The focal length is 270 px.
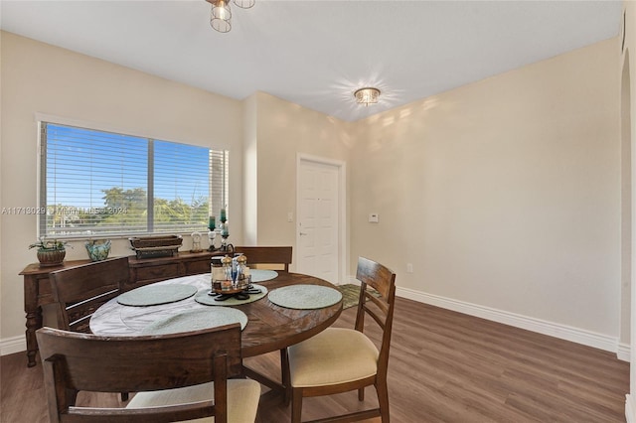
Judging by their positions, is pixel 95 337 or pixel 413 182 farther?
pixel 413 182

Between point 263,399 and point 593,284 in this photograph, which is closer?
point 263,399

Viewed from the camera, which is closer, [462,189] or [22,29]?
[22,29]

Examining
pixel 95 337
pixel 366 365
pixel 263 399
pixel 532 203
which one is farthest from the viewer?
pixel 532 203

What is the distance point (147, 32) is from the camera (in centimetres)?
226

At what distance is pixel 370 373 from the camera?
1285 mm

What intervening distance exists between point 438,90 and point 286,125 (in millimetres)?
1985

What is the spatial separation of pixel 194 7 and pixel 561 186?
11.6ft

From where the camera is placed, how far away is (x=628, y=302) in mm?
2143

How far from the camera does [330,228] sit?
4.32 meters

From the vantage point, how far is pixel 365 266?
165 cm

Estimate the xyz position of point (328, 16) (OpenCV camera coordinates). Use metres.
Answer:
(0.08, -1.52, 2.07)

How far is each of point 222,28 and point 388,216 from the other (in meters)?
3.02

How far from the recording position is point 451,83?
3141 millimetres

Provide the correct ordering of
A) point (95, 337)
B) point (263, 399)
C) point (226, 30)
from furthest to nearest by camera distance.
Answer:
point (226, 30)
point (263, 399)
point (95, 337)

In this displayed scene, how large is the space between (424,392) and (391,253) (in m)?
2.26

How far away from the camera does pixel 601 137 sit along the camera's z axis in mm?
2336

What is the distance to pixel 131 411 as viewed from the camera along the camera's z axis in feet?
2.18

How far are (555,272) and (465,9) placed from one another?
8.17ft

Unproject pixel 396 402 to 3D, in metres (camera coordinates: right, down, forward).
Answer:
(0.50, 1.21, 1.69)

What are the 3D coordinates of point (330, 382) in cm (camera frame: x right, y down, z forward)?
(6, 79, 122)

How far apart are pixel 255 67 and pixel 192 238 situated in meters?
2.05

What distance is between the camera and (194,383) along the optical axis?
682mm
